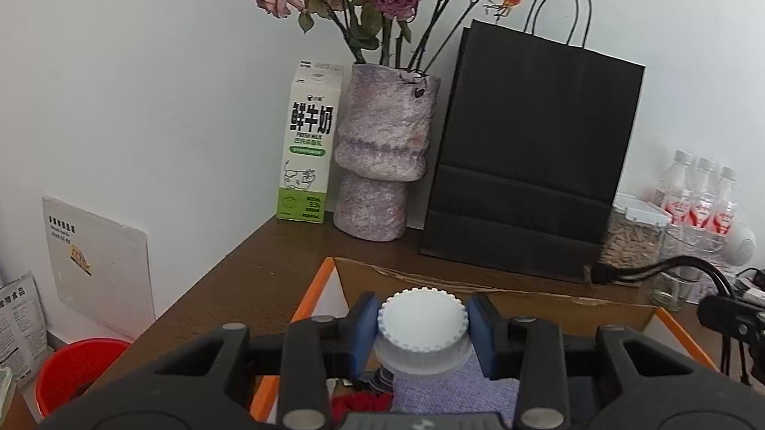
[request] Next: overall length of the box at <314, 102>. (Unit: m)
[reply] 0.230 m
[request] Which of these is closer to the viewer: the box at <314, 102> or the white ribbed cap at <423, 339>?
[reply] The white ribbed cap
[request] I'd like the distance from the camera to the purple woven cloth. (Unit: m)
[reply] 0.220 m
